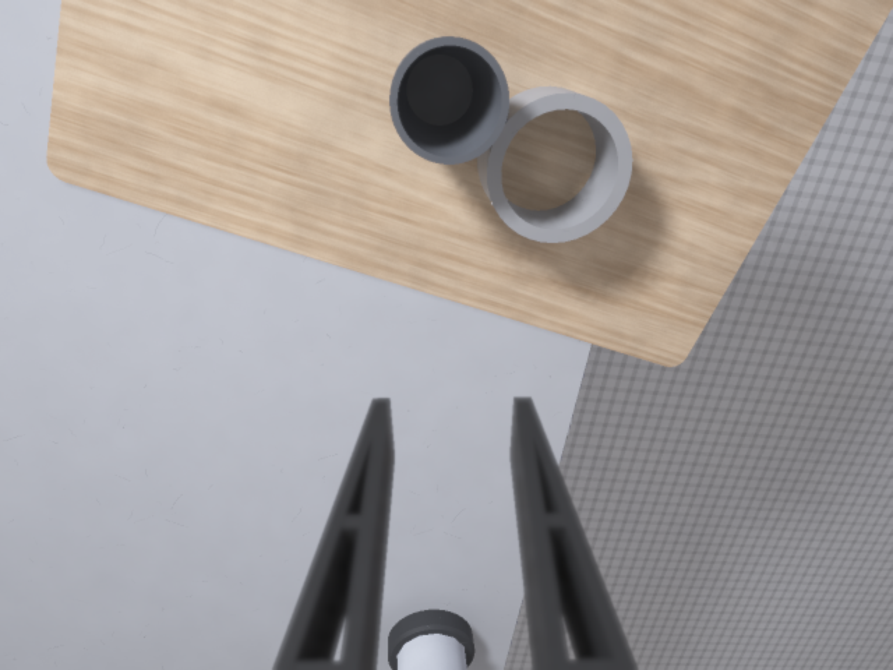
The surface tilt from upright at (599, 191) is 0 deg.
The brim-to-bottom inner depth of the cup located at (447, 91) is 2.9 inches.
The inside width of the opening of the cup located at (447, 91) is 2.3 inches.
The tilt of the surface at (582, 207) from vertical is 0 deg.
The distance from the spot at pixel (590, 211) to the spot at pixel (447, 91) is 4.9 inches.
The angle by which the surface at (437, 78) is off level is 0 deg.
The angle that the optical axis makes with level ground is 63 deg.
